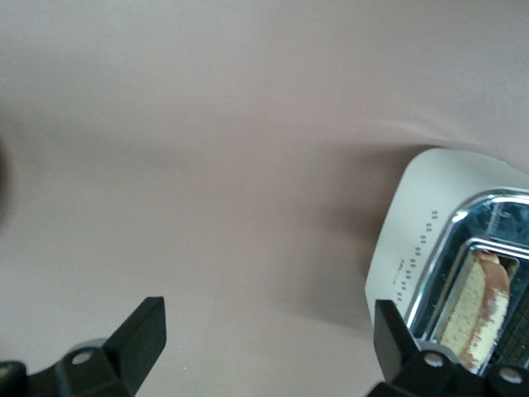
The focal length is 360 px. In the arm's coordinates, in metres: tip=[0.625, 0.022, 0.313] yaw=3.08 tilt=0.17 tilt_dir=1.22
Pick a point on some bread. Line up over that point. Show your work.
Bread: pixel (477, 304)
Going straight down, the gripper lands at: (297, 156)
Error right in the image ~ 0.155 m
Error up in the image ~ -0.083 m
Image right, in the arm's axes = (cos(yaw), sin(yaw)) = (cos(3.08), sin(3.08)) = (-0.998, 0.062)
Image up, in the arm's axes = (-sin(yaw), cos(yaw)) = (-0.062, -0.998)
Move = error right * image right + error up * image up = 0.155 * (-0.998, 0.062) + (-0.083) * (-0.062, -0.998) = (-0.150, 0.092) m
Goal = tip + move = (0.625, 0.022) + (-0.150, 0.092) = (0.475, 0.114) m
Length of the move = sqrt((-0.150)**2 + 0.092**2) = 0.176 m
Lined up to begin with (within 0.02 m)? 0.176 >= 0.02, so no
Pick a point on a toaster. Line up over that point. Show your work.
Toaster: pixel (461, 204)
Going straight down, the gripper lands at: (297, 156)
Error right in the image ~ 0.145 m
Error up in the image ~ -0.004 m
Image right, in the arm's axes = (cos(yaw), sin(yaw)) = (cos(3.08), sin(3.08)) = (-0.998, 0.062)
Image up, in the arm's axes = (-sin(yaw), cos(yaw)) = (-0.062, -0.998)
Move = error right * image right + error up * image up = 0.145 * (-0.998, 0.062) + (-0.004) * (-0.062, -0.998) = (-0.144, 0.013) m
Goal = tip + move = (0.625, 0.022) + (-0.144, 0.013) = (0.481, 0.035) m
Length of the move = sqrt((-0.144)**2 + 0.013**2) = 0.145 m
Lined up to begin with (within 0.02 m)? 0.145 >= 0.02, so no
